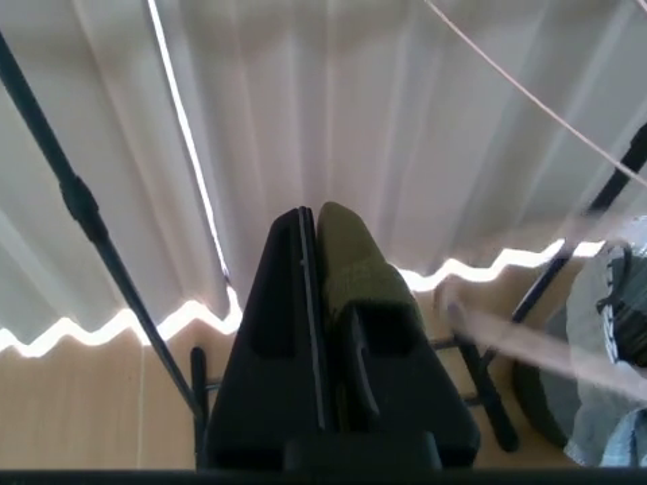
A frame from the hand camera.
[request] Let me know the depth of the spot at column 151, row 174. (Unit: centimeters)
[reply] 84.3cm.
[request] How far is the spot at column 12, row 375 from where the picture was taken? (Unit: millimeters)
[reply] 1208mm.
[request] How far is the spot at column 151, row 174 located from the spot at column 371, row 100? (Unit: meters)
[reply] 0.448m.
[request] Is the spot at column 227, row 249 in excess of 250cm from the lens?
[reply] No.
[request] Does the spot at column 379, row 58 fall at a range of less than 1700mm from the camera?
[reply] Yes.
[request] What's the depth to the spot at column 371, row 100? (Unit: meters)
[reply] 0.824m.
